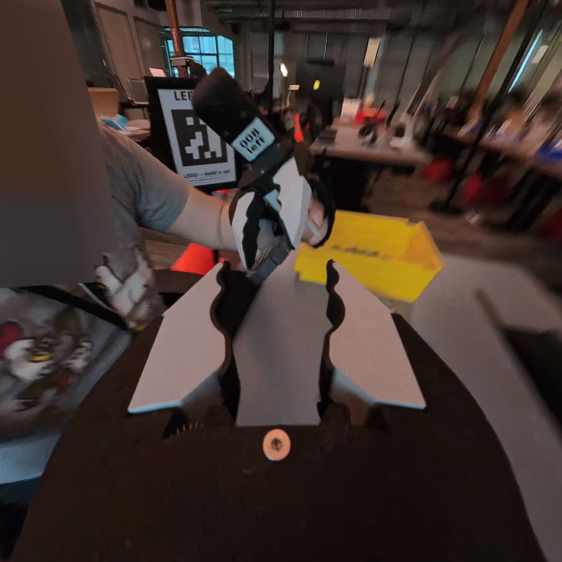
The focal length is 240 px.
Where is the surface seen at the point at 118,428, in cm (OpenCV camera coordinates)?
(-3.9, 3.6, 5.7)

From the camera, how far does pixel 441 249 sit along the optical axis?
220.6 centimetres

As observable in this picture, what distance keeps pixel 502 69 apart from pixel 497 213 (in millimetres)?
4565

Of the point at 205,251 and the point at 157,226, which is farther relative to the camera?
the point at 205,251

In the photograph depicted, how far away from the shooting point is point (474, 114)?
3490 mm

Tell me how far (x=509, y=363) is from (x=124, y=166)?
71.4 cm

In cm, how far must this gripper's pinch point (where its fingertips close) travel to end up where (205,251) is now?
164.5

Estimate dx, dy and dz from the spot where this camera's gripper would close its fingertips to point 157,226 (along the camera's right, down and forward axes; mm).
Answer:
(-225, -87, 277)

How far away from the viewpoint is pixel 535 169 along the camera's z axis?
2217 millimetres

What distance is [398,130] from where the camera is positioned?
2.070 metres

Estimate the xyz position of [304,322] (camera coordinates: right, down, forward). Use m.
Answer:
(0.046, 0.082, 0.464)

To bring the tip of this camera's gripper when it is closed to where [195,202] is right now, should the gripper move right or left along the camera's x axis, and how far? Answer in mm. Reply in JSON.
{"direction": "left", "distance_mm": 162}

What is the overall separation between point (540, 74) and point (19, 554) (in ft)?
27.414

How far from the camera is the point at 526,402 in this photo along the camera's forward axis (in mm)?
364

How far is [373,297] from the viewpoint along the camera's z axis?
3.95 inches

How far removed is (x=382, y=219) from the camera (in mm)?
628

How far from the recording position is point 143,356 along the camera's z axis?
0.075 metres

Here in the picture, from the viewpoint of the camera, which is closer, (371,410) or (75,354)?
(371,410)

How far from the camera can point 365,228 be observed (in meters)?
0.651

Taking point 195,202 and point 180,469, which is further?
point 195,202

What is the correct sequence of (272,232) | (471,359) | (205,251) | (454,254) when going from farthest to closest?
(454,254)
(205,251)
(471,359)
(272,232)

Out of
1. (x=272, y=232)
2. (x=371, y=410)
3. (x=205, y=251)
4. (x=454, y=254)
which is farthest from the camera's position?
(x=454, y=254)

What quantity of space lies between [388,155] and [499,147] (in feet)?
6.318

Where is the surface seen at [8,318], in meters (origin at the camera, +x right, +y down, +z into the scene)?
(-0.278, 0.038, 0.240)

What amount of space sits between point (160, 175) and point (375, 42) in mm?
6648

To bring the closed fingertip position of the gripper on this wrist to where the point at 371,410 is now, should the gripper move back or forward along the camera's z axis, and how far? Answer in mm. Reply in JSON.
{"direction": "back", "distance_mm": 90}

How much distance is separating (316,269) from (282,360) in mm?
226
